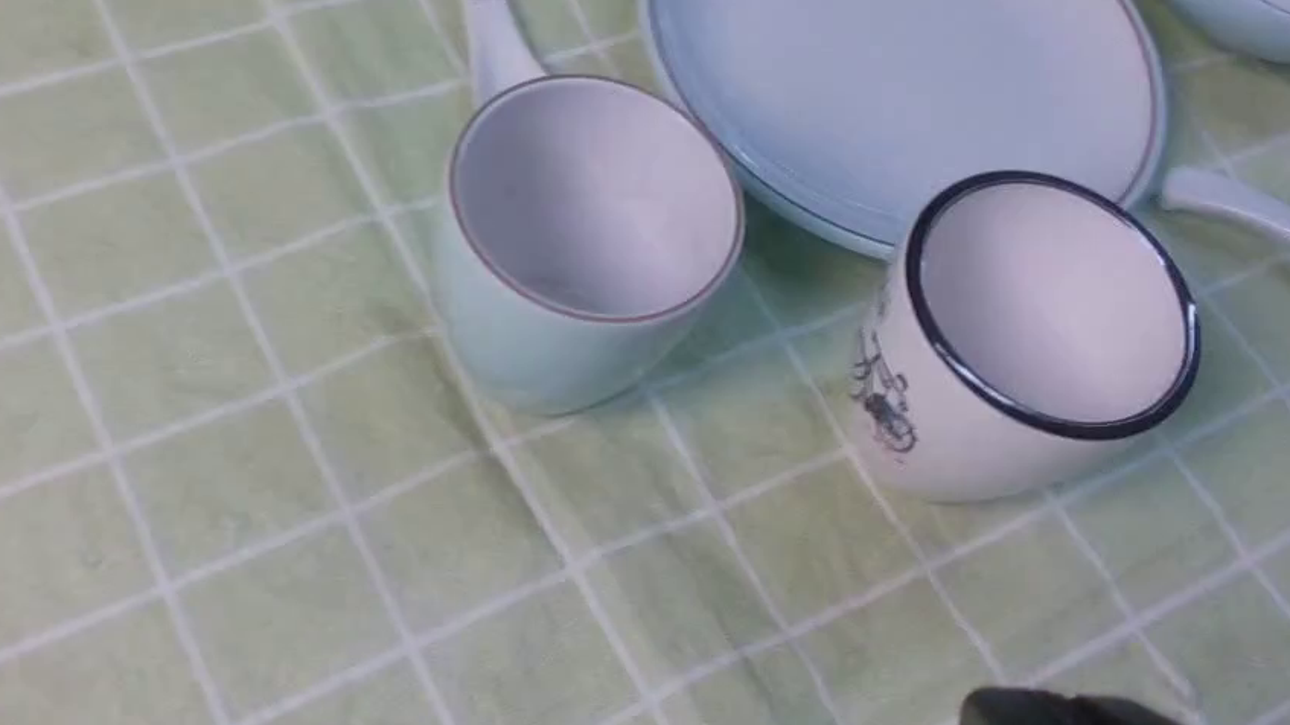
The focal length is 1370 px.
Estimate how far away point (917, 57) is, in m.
0.47
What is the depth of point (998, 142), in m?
0.46
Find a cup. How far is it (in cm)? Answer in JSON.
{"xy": [1024, 363], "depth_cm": 38.4}
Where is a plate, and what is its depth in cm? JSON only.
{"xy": [902, 47], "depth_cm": 46.7}
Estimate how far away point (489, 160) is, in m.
0.34
